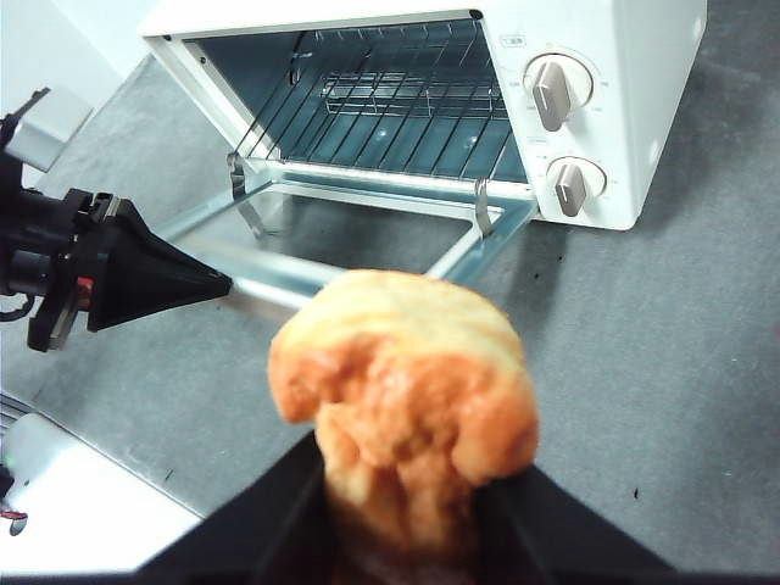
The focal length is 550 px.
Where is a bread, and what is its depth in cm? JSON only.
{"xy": [402, 402], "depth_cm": 8.0}
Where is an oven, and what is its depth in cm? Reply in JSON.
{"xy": [635, 110], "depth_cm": 29.7}
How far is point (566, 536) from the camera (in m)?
0.07
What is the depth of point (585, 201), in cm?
36.2
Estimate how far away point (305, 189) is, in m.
0.53
